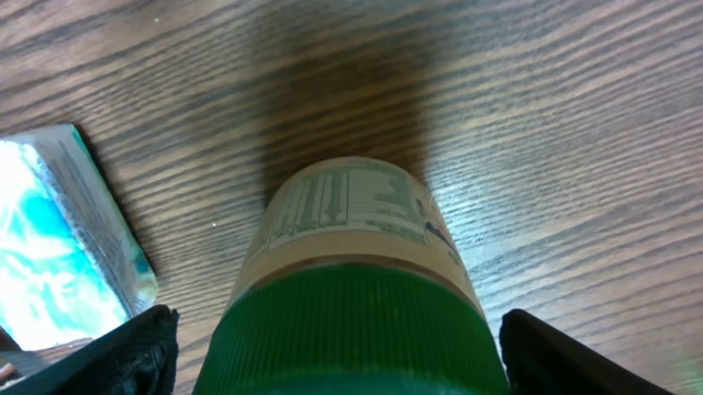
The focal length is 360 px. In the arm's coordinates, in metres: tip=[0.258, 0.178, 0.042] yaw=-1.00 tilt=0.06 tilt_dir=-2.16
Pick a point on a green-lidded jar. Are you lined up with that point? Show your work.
Green-lidded jar: at (353, 319)
Spot straight below the gripper: (345, 226)
Gap right in the image: about 0.001 m
Gap up in the image: about 0.027 m (measured parallel to the ground, though from here the point appears below the landing spot)
Image right, in the arm's axes = (cos(yaw), sin(yaw)) = (cos(-1.00), sin(-1.00)) = (0.540, -0.841)
Image up, in the arm's axes = (-sin(yaw), cos(yaw)) = (0.841, 0.540)
Move = gap right * image right + gap up * image up = 0.001 * (0.540, -0.841) + 0.027 * (0.841, 0.540) = (0.023, 0.014) m
New position = tip + move = (0.258, 0.178) + (0.023, 0.014) = (0.281, 0.192) m
Length of the move = sqrt(0.023^2 + 0.014^2) = 0.027 m
Lined up (within 0.02 m)? 0.027 >= 0.02, so no
